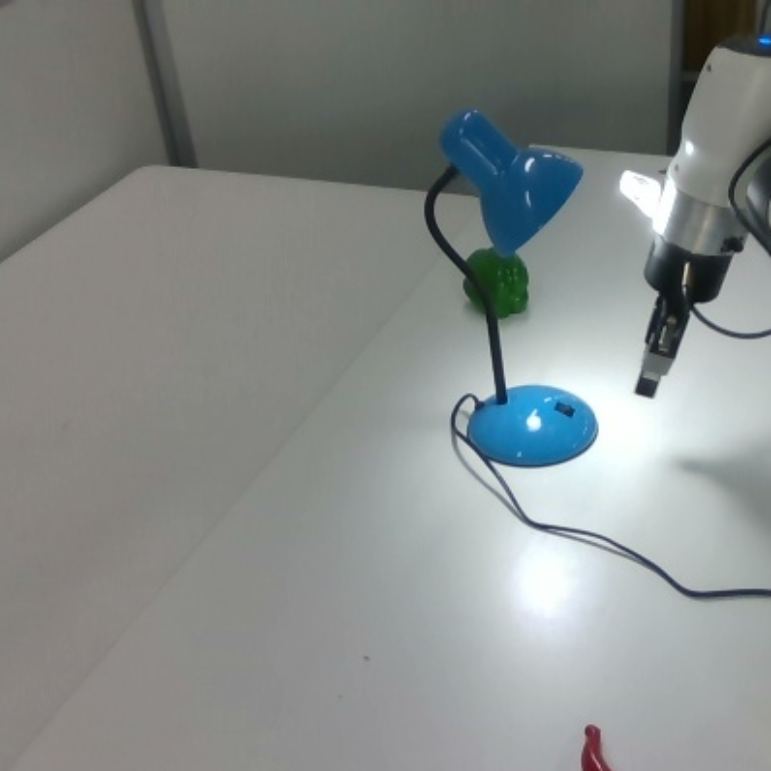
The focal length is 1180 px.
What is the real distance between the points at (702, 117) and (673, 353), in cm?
21.5
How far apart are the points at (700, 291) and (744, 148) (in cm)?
14.4
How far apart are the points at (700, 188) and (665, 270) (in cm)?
8.8
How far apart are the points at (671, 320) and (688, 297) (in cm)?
2.9
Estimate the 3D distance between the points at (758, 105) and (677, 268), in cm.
16.4
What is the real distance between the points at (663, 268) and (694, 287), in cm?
3.3
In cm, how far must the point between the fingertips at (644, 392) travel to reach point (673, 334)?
10.2
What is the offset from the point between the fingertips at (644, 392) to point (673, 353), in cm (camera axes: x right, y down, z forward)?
1.7, -3.0, -10.3
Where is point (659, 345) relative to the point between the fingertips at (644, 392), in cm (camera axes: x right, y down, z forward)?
0.4, -3.7, -10.2
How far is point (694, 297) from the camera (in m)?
1.08
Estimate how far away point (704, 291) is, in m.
1.08
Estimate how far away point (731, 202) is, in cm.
101.8
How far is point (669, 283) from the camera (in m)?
1.08
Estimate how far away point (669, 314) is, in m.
1.10
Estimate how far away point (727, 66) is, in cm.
96.0
